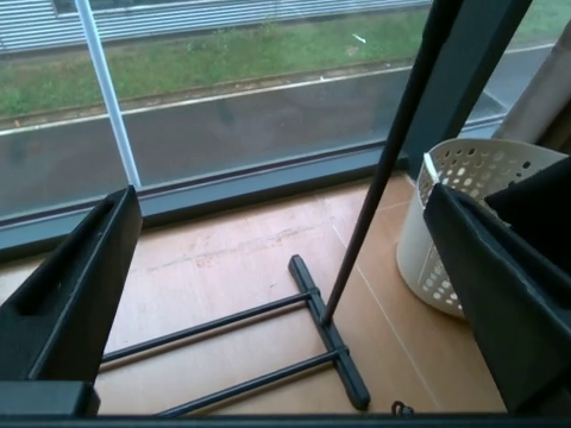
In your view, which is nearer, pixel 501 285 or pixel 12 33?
pixel 501 285

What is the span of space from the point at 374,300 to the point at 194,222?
219 millimetres

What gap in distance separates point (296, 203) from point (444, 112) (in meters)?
0.20

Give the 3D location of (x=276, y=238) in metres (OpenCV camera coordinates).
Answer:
(-0.011, 0.028, 0.447)

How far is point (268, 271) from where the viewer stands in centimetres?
41.7

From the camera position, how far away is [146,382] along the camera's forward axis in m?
0.33

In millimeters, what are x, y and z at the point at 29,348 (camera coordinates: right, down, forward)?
(-62, 33, 88)

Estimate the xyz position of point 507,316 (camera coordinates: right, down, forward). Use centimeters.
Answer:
(6.5, 3.0, 11.7)

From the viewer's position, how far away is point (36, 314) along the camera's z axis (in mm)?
101

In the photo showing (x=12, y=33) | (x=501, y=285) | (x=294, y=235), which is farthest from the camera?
(x=294, y=235)

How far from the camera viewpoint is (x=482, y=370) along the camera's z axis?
1.230 ft

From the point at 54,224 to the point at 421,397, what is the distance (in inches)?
16.52

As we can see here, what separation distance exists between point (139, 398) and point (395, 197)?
0.36 meters

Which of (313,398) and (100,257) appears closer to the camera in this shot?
(100,257)

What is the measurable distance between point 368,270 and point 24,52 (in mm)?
393

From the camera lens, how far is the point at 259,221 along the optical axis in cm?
46.2

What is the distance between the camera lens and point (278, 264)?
16.74 inches

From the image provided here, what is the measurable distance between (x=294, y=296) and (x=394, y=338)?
0.10 metres

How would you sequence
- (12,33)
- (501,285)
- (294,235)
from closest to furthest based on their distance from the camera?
(501,285)
(12,33)
(294,235)

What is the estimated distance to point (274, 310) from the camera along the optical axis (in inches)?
15.35

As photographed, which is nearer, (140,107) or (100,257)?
(100,257)

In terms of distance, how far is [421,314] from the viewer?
0.41 metres

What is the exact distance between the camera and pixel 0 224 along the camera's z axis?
0.41m
